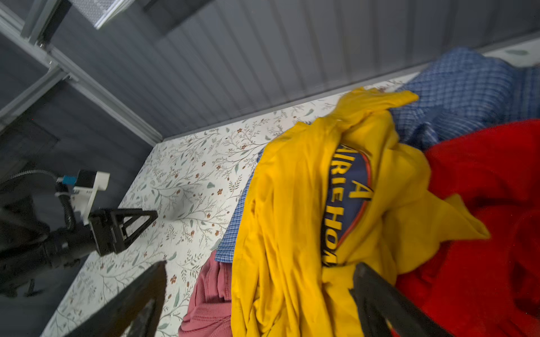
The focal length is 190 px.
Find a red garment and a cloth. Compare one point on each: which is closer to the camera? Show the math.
Red garment: at (475, 288), depth: about 14.3 cm
Cloth: at (291, 296), depth: about 20.4 cm
Depths: 14.3 < 20.4
Closer to the camera: red garment
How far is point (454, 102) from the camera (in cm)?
24.0
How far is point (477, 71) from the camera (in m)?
0.234
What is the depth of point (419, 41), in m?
0.372
